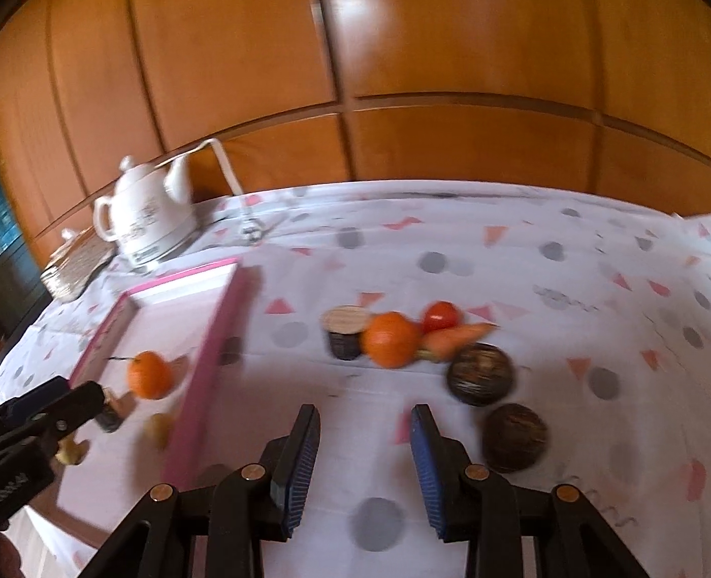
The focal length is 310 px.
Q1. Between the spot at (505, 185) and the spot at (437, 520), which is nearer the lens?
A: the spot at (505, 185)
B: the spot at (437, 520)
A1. B: the spot at (437, 520)

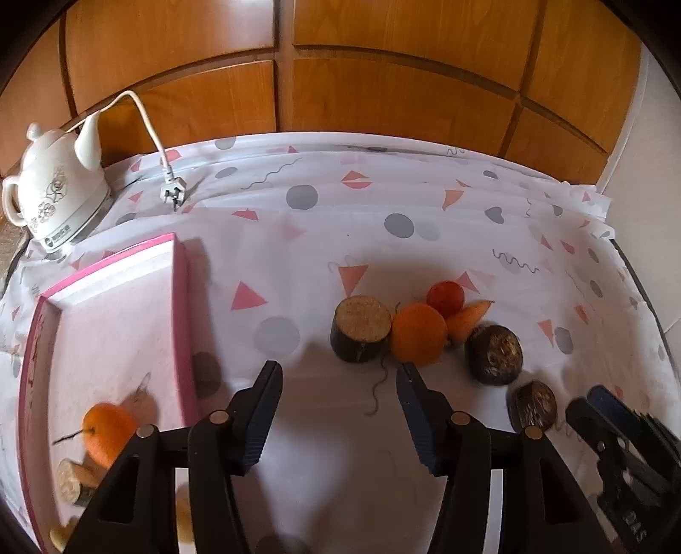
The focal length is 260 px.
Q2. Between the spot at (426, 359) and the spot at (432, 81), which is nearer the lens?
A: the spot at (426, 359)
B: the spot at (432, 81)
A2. A: the spot at (426, 359)

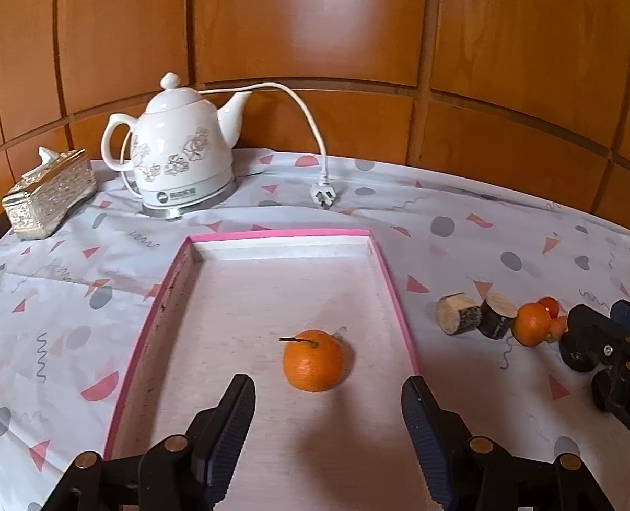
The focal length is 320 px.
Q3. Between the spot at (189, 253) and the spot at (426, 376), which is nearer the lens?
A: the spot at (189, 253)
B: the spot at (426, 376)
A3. B: the spot at (426, 376)

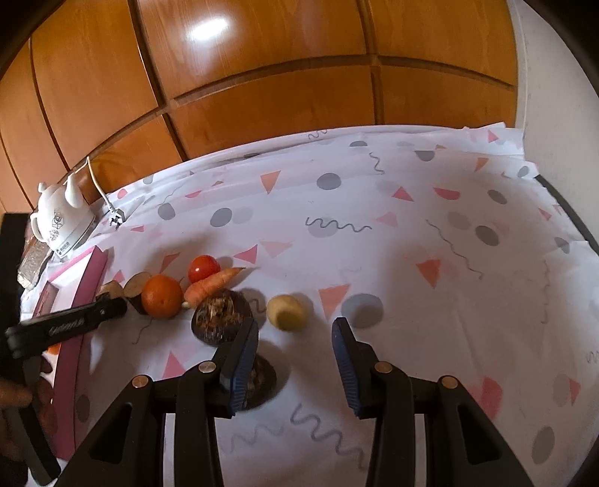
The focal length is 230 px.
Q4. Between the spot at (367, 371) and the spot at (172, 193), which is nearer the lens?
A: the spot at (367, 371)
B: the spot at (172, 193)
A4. A: the spot at (367, 371)

